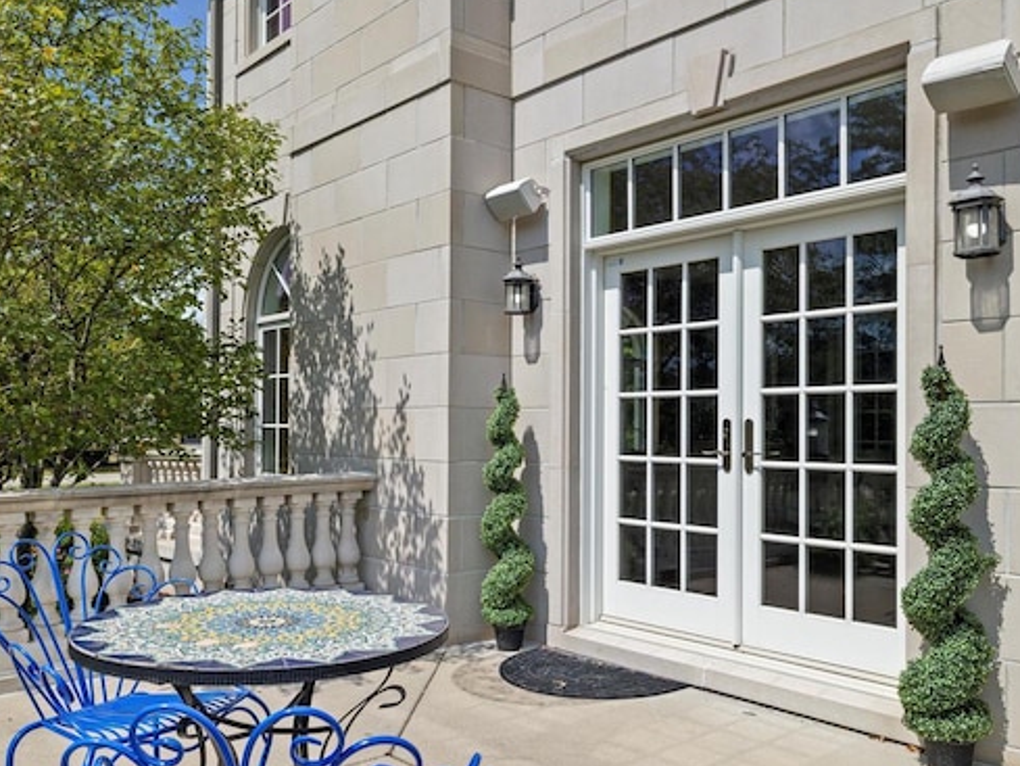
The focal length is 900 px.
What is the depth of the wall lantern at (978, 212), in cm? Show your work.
Opposite edges: (974, 164), (982, 258)
Real size ~ 34.4 cm
Size in pixels = sqrt((982 - 974)**2 + (258 - 164)**2) = 94 px
Depth = focal length * real size / size in pixels = 900 * 34.4 / 94 = 329.4 cm
